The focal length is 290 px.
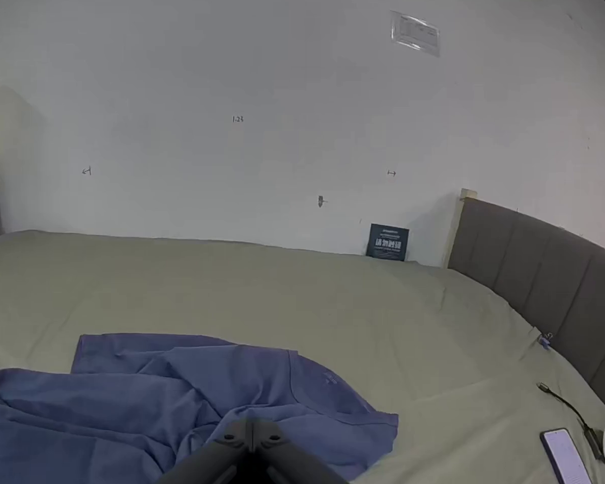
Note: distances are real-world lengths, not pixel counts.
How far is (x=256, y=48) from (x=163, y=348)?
1.062 meters

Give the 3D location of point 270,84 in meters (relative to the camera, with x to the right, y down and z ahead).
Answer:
(-0.096, -0.594, 0.983)

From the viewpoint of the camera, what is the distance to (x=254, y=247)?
3.328 feet

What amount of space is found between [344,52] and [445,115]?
47.4cm

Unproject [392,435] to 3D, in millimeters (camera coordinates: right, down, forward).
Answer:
(123, 232, 293)

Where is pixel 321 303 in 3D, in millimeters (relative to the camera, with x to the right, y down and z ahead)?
(44, 136, 639)

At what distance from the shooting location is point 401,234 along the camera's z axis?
3.872 ft

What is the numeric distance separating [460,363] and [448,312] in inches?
8.57

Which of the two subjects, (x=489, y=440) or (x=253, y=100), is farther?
(x=253, y=100)

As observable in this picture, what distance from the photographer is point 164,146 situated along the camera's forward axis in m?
0.991

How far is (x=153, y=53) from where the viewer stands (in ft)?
2.912

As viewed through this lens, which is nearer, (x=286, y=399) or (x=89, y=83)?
(x=286, y=399)

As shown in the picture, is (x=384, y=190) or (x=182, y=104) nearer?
(x=182, y=104)

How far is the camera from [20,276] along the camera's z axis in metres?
0.512

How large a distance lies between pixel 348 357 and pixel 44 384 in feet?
1.566

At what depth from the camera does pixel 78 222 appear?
101.0 cm

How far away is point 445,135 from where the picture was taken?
108.9 centimetres

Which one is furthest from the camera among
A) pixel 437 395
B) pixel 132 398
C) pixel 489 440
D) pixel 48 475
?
pixel 437 395

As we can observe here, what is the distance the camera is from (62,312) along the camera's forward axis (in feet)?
1.363

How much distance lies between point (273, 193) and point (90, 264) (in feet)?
2.247

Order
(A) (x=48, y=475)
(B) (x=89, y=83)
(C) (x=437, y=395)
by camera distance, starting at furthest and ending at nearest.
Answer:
(B) (x=89, y=83), (C) (x=437, y=395), (A) (x=48, y=475)

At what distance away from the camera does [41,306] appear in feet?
1.365

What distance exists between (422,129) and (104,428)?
4.267 ft
